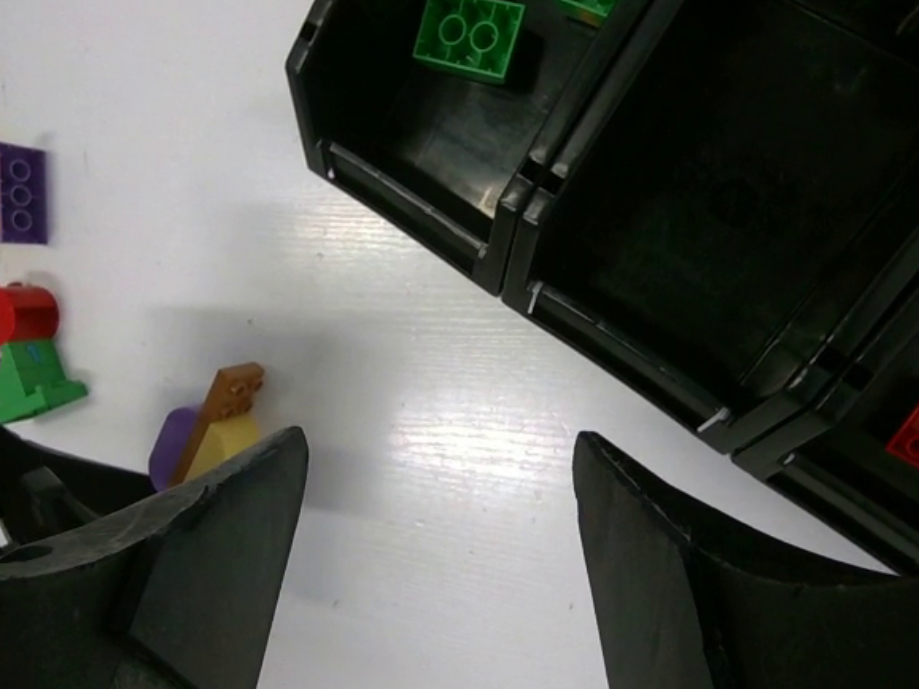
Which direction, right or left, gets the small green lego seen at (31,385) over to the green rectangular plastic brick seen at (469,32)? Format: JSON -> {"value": "right"}
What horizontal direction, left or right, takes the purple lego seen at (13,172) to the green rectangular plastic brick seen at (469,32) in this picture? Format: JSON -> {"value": "right"}
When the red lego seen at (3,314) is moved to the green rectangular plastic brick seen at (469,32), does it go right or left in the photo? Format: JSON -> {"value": "right"}
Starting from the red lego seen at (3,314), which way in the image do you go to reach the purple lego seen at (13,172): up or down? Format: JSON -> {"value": "up"}
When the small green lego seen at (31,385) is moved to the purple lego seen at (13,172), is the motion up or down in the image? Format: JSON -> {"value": "up"}
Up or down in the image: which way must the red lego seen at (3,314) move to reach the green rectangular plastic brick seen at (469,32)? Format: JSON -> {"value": "up"}
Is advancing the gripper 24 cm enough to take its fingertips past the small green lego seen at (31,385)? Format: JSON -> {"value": true}
